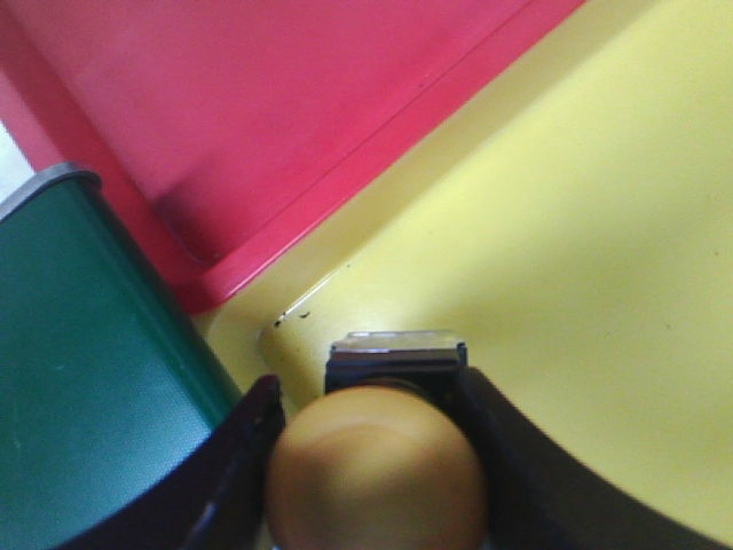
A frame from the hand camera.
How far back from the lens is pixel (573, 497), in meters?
0.069 m
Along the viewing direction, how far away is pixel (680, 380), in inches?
8.6 in
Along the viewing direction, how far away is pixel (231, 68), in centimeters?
26.7 cm
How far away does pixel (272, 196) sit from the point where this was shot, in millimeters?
253 mm
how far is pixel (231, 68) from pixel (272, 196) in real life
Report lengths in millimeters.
67 mm
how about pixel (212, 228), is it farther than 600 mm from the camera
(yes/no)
no
